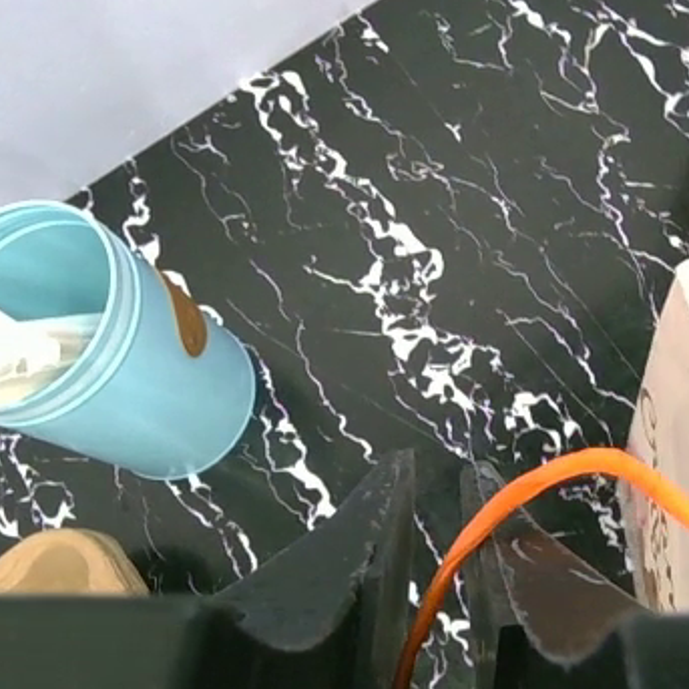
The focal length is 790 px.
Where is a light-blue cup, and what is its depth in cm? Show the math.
Pixel: (155, 398)
Opposite edges: (18, 431), (152, 268)
Apparent span = sqrt((152 - 18)^2 + (431 - 268)^2) = 211 px
True span ≈ 9.7 cm
Distance = focal length * true span / apparent span = 790 * 9.7 / 211 = 36.3 cm
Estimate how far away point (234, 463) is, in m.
0.48
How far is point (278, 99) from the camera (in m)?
0.56
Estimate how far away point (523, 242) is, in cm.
48.9
